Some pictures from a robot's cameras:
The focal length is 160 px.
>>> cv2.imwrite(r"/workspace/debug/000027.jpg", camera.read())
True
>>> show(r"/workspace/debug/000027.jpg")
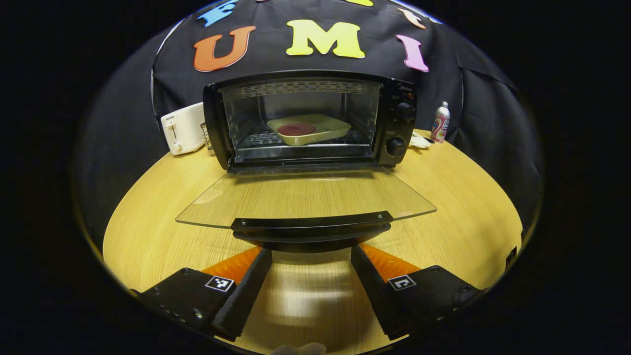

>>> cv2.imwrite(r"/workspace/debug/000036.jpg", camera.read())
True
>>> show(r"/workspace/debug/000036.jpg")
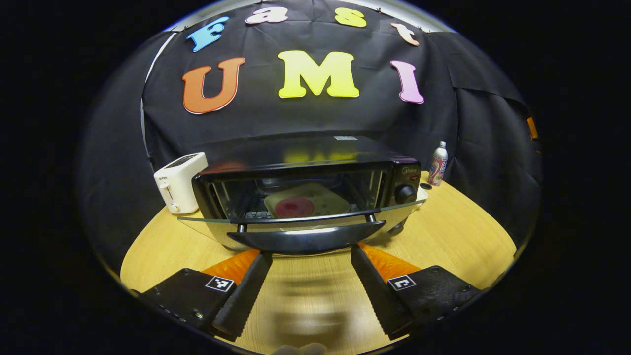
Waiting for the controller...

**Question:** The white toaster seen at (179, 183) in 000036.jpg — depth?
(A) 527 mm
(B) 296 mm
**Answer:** B

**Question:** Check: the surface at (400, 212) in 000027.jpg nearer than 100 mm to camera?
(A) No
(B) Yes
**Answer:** A

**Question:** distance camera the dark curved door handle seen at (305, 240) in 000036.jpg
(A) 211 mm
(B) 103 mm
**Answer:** B

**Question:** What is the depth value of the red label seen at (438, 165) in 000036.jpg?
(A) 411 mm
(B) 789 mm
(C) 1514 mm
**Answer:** A

